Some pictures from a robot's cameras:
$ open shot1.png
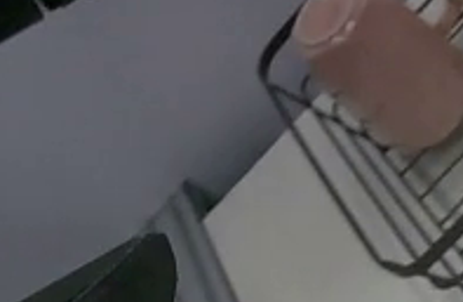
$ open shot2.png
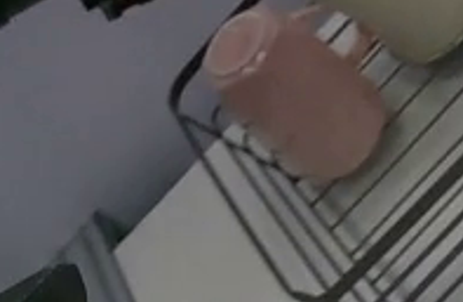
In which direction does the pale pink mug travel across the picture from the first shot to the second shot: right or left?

left

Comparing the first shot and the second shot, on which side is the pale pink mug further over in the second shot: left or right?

left

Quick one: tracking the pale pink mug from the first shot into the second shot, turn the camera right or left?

left

